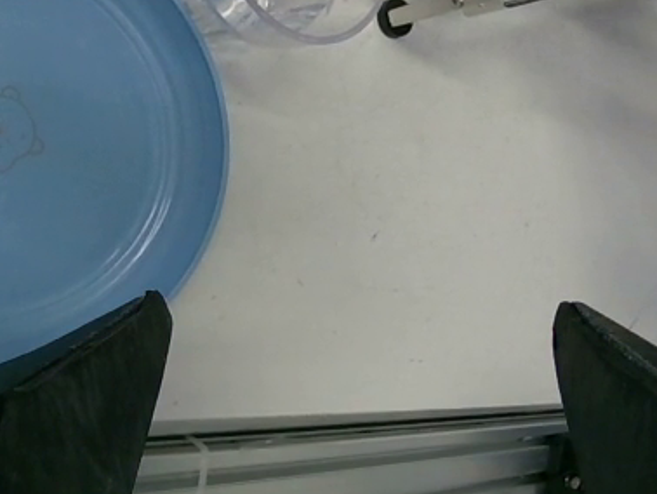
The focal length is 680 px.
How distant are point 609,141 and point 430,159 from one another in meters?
0.210

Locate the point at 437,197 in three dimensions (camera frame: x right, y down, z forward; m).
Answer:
(0.072, -0.033, 0.447)

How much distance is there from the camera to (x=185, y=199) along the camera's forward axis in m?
0.334

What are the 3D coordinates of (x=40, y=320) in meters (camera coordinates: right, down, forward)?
(-0.124, 0.032, 0.306)

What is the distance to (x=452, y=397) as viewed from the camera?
0.471 meters

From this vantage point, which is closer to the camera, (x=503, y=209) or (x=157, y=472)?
(x=157, y=472)

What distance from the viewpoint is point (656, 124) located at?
1.970 feet

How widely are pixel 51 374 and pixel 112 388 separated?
0.022 m

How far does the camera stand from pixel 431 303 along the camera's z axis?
1.485 feet

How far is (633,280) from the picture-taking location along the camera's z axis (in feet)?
1.956

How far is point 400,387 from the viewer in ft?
1.451

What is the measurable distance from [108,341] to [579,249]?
19.20 inches

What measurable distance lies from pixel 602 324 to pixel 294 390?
29.1 centimetres

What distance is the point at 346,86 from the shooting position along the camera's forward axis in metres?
0.399

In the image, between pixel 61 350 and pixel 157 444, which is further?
pixel 157 444

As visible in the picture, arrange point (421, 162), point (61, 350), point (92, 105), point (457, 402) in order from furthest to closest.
point (457, 402) > point (421, 162) > point (92, 105) > point (61, 350)

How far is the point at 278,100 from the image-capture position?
1.227 feet

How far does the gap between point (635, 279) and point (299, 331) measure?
0.359 meters

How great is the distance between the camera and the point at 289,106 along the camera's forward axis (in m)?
0.378

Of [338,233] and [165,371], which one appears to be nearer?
[165,371]

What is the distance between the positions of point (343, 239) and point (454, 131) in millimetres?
115

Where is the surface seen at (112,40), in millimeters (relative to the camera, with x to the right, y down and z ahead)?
(-98, -94, 314)

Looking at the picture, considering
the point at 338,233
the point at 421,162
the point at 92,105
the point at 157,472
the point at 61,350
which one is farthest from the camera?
the point at 421,162
